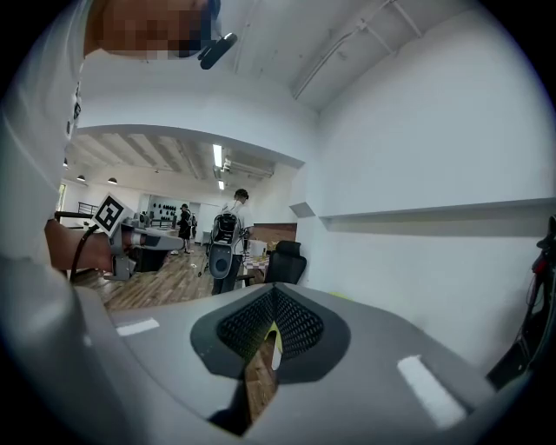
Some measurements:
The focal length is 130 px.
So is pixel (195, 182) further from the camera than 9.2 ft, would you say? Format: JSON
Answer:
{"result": true}
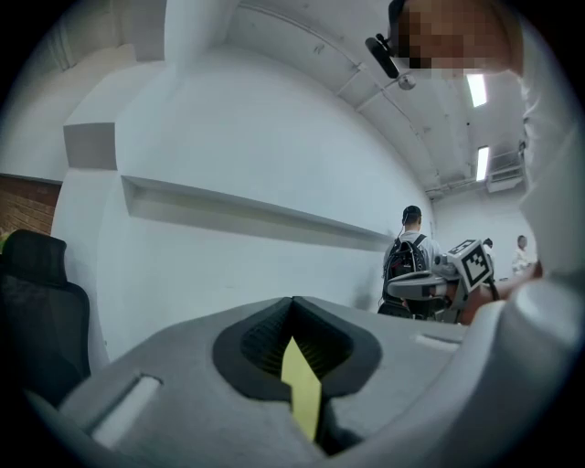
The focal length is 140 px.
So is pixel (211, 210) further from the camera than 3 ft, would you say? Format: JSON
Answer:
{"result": false}
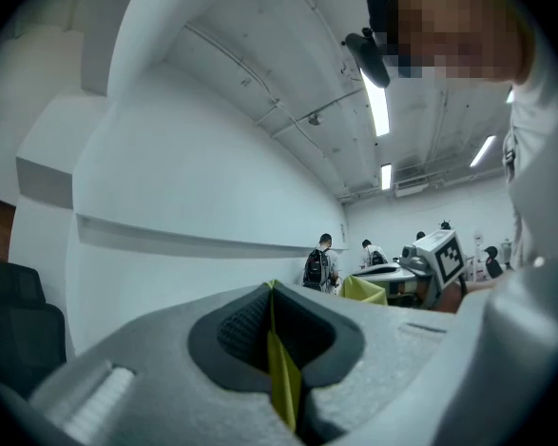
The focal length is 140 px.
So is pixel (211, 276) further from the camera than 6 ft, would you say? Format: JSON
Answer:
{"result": false}
